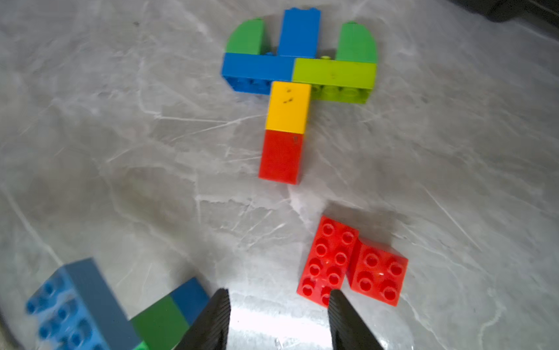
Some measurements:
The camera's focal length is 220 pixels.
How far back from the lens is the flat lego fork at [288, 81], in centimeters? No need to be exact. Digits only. 18
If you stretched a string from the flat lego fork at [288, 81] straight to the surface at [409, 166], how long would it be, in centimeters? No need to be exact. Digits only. 12
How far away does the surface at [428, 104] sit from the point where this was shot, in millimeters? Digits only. 192
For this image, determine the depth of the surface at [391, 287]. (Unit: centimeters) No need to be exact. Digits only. 15
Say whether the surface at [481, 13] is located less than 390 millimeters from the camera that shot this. yes
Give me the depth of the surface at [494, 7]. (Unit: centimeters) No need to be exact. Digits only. 18
